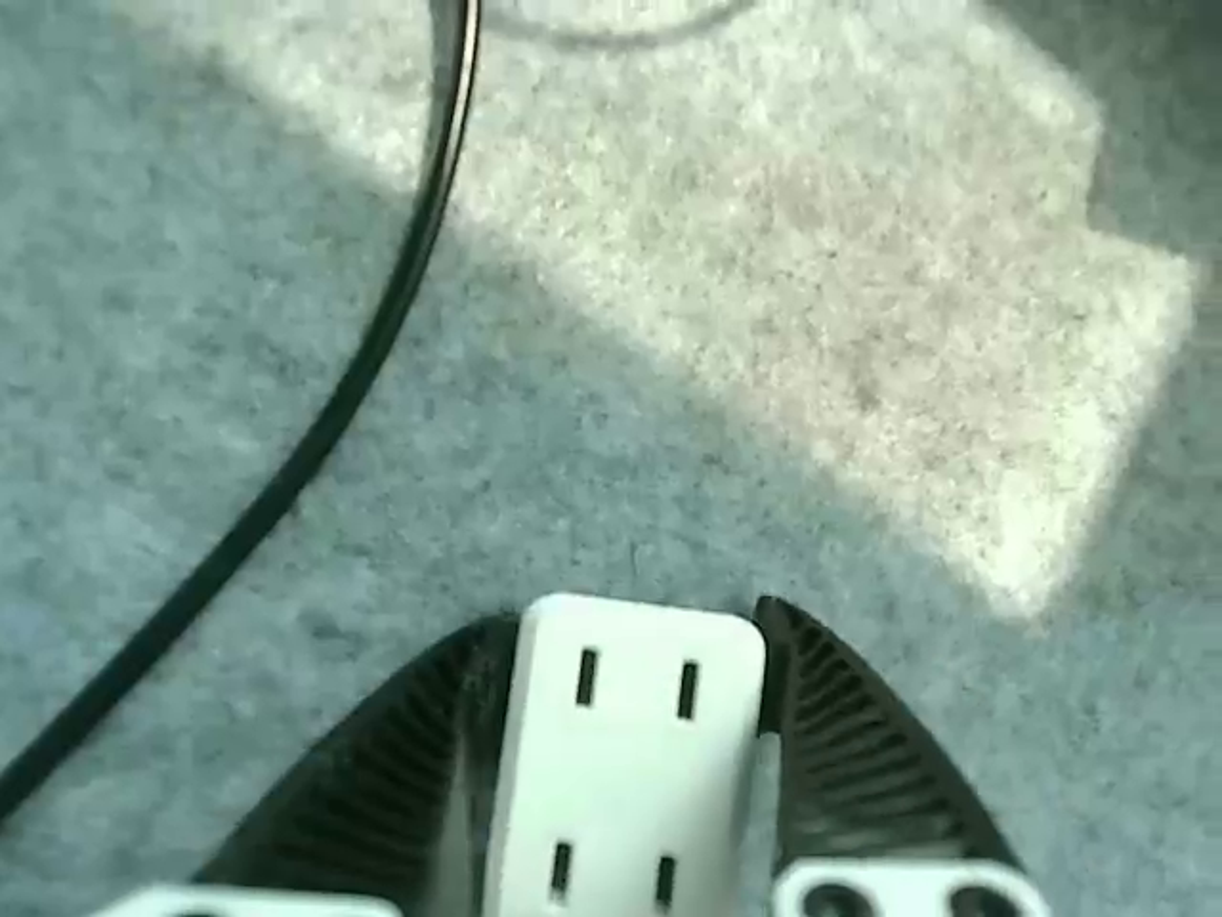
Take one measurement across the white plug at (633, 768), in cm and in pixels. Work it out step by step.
True span ≈ 3.2 cm
Edges: (502, 752), (749, 782)
Span in the image = √((749 − 502)² + (782 − 752)²) = 249 px
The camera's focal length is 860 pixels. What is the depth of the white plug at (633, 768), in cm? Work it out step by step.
Depth = focal length × true span ÷ span in the image = 860 × 3.2 ÷ 249 = 11.1 cm
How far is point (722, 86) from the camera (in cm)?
15.3
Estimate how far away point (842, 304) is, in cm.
15.6
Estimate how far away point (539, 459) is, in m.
0.14
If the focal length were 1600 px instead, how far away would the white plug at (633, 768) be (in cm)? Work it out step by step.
Depth = focal length × true span ÷ span in the image = 1600 × 3.2 ÷ 249 = 20.6 cm
